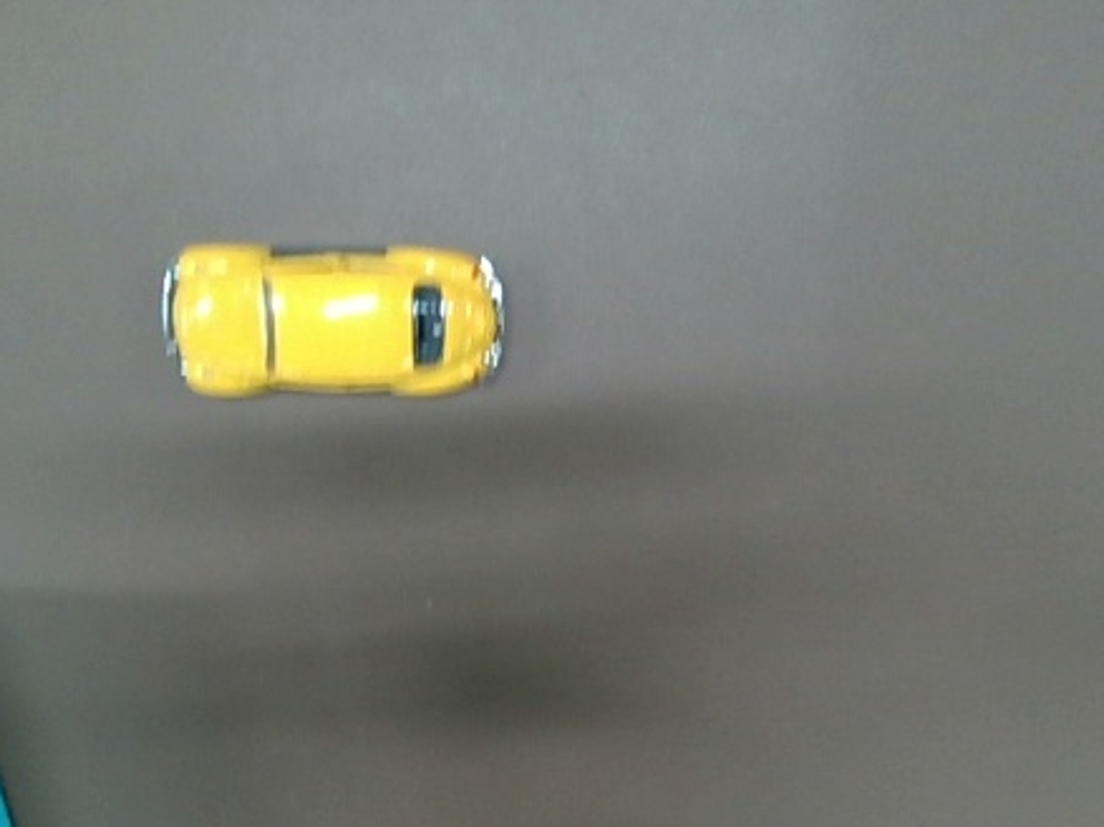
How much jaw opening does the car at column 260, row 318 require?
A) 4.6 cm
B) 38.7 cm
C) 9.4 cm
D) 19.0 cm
A
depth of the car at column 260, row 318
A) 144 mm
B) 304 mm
B
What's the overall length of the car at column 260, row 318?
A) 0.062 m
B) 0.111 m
B
